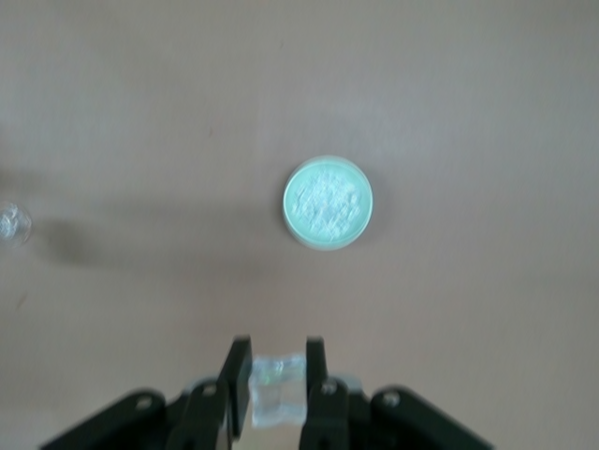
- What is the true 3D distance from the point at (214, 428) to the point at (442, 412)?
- About 70.8 centimeters
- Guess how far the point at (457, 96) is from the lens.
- About 57.3 centimeters
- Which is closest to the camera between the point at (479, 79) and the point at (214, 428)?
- The point at (214, 428)
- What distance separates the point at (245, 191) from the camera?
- About 60.3 centimeters
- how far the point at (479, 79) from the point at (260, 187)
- About 38.7 centimeters
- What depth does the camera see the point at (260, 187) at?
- About 60.2 centimeters
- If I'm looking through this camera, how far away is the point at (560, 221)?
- About 60.4 centimeters
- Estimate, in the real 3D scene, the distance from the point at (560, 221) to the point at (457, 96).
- About 27.3 centimeters
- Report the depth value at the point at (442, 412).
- About 66.9 centimeters
